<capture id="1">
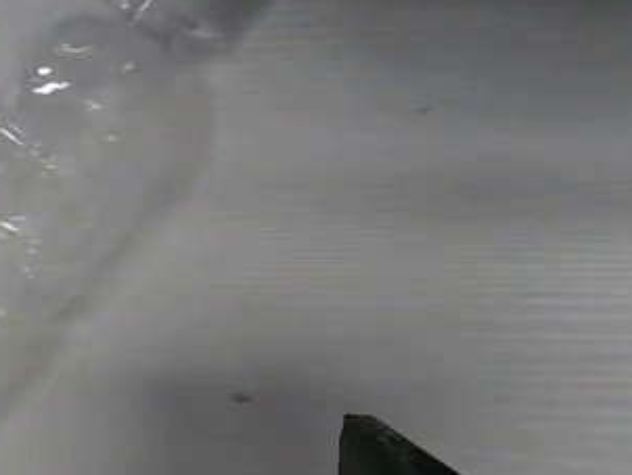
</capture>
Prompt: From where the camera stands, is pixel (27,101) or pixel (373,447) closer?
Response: Of pixel (27,101) and pixel (373,447), nearest the camera position is pixel (373,447).

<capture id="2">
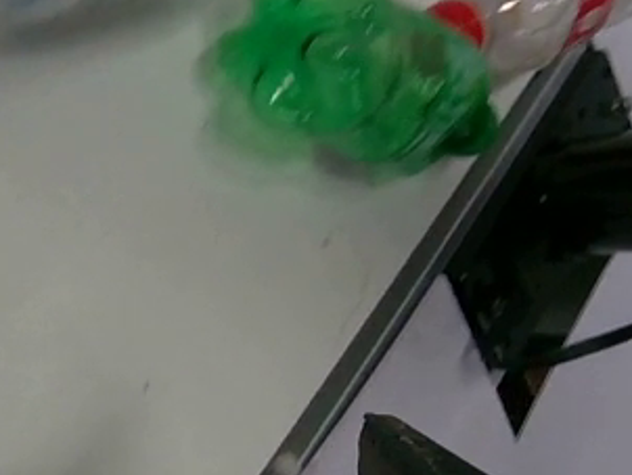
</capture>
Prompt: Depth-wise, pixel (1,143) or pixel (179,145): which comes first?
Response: From the camera's viewpoint, the closer of pixel (1,143) and pixel (179,145) is pixel (1,143).

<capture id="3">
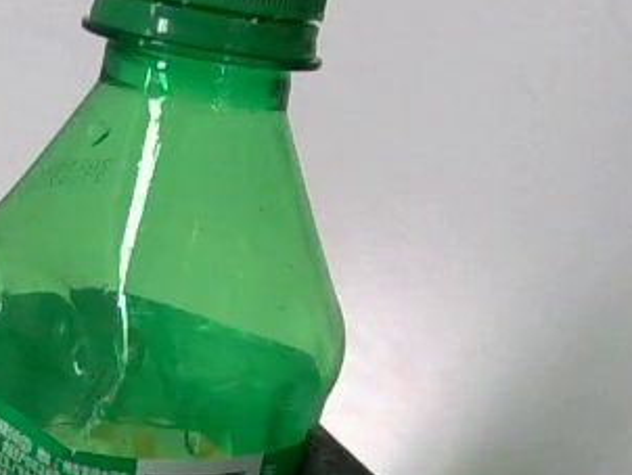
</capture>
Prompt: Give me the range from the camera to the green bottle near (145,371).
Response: The distance from the camera to the green bottle near (145,371) is 96 mm.

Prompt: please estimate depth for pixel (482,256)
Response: The camera depth at pixel (482,256) is 423 mm.

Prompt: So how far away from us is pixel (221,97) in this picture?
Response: Measured from the camera, pixel (221,97) is 100 mm away.

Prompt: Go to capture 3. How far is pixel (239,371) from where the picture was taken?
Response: The distance from the camera to pixel (239,371) is 100 mm.

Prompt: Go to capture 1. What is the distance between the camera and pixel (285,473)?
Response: Pixel (285,473) appears at a camera distance of 259 mm.

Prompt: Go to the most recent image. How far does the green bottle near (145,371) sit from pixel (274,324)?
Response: Measured in 3D, the distance from pixel (274,324) to the green bottle near (145,371) is 17 mm.

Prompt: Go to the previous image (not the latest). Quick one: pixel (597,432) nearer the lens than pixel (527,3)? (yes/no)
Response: No

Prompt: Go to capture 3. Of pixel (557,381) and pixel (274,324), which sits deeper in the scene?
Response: Comparing pixel (557,381) with pixel (274,324), the object at greater depth is pixel (557,381).

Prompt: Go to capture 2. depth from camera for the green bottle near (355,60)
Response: As far as I can tell, the green bottle near (355,60) is 286 mm from the camera.

